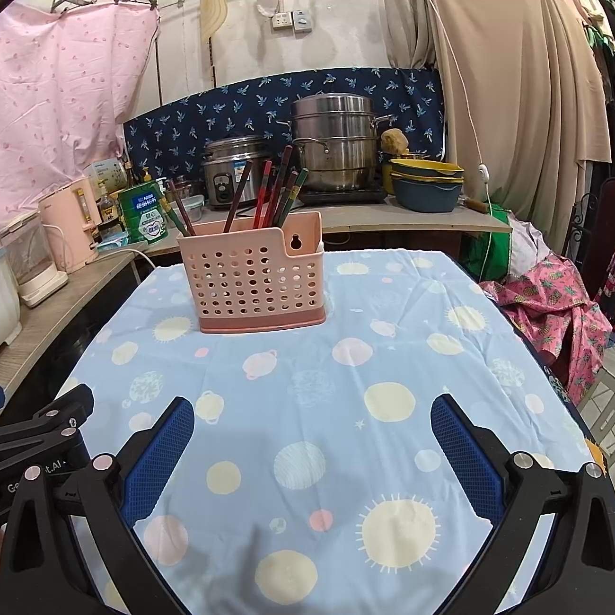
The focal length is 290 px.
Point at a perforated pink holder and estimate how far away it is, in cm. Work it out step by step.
Location: (251, 280)
Opposite edges: (248, 218), (259, 330)
Span in the image = sqrt((259 - 248)^2 + (330 - 218)^2) = 113 px
Real span: about 15.6 cm
Depth = focal length * real span / span in the image = 290 * 15.6 / 113 = 40.0 cm
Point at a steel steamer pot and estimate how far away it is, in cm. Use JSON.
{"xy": [335, 139], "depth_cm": 74.7}
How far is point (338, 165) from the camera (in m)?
0.80
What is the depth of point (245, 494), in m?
0.21
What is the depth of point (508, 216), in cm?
85.0
